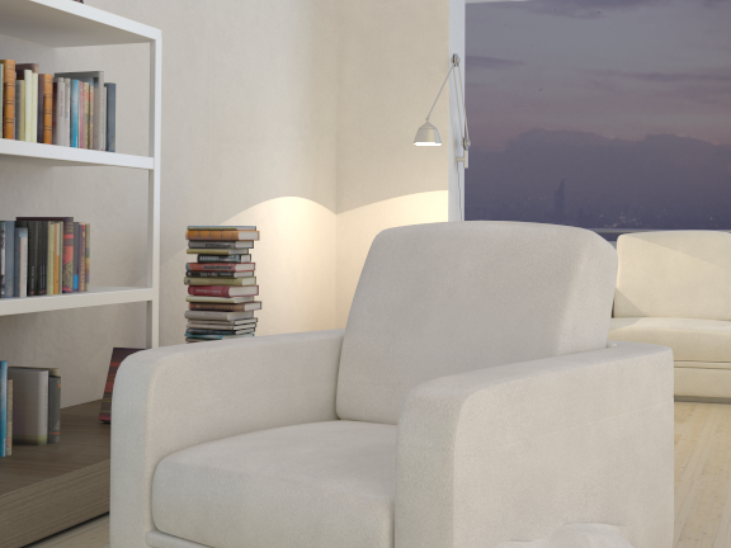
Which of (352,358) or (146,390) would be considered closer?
(146,390)

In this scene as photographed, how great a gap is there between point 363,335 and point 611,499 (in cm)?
75

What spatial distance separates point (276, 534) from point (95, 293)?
1793mm

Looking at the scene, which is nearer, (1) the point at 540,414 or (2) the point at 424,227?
(1) the point at 540,414

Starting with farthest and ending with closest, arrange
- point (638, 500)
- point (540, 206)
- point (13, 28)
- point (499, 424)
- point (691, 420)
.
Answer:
point (540, 206) > point (691, 420) > point (13, 28) > point (638, 500) > point (499, 424)

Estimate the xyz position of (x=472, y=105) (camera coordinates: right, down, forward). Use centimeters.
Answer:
(131, -205, 1357)

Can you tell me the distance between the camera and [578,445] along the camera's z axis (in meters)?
2.15

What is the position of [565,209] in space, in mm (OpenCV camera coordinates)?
(2510, -806, 14052)

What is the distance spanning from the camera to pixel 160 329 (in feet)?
16.3

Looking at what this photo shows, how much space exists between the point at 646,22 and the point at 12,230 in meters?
12.3

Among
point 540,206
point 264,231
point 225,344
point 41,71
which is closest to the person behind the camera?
point 225,344

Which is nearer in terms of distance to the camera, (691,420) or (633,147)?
(691,420)

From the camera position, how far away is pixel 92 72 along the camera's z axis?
12.5ft

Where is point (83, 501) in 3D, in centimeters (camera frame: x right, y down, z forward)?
(-79, 64, 323)

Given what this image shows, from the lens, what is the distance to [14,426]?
3587 millimetres

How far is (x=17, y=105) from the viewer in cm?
341

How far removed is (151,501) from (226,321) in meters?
2.33

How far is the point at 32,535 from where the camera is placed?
302cm

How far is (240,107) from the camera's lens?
221 inches

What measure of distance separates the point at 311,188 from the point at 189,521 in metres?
4.32

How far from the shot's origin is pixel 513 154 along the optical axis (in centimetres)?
1378

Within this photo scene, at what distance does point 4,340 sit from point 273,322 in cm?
219

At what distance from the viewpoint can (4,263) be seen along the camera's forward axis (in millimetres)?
3360
